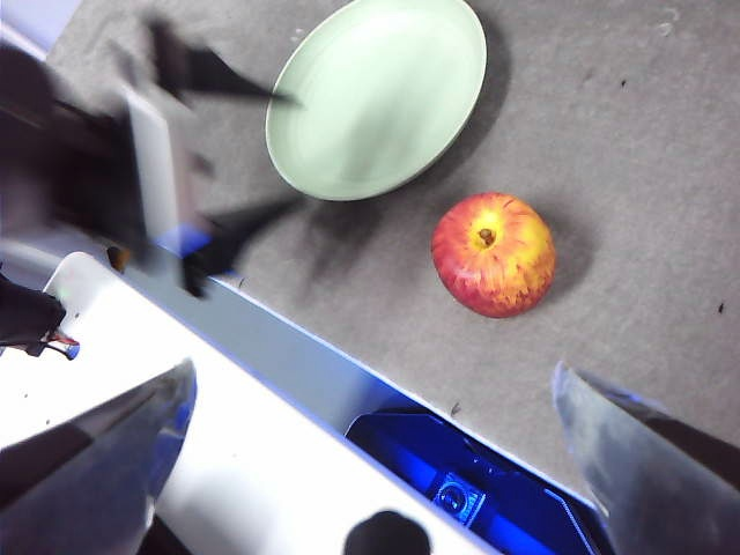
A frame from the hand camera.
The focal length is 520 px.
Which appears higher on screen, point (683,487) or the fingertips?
the fingertips
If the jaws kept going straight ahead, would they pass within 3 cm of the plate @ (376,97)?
no
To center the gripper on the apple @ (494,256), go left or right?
right
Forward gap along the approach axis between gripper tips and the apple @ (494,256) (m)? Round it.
0.16 m
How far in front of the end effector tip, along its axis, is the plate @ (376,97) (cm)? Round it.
36 cm
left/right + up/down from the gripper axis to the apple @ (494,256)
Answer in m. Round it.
0.06 m right / 0.02 m down
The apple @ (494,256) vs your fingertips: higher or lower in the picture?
higher
